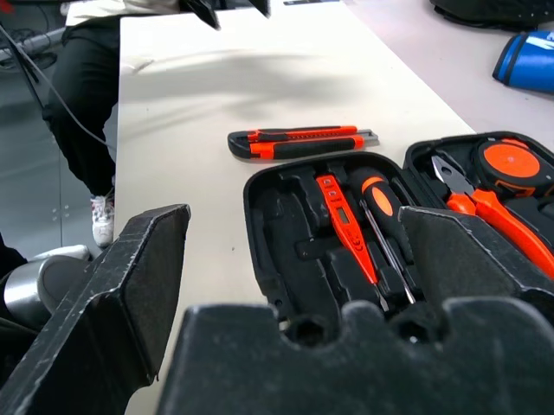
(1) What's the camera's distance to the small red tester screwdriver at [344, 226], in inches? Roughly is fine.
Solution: About 10 inches
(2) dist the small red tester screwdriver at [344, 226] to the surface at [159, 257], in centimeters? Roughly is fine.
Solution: About 21 centimeters
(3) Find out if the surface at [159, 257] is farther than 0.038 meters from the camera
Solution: Yes
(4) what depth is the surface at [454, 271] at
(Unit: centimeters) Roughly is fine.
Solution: About 8 centimeters
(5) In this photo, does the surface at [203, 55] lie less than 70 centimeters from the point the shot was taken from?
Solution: Yes
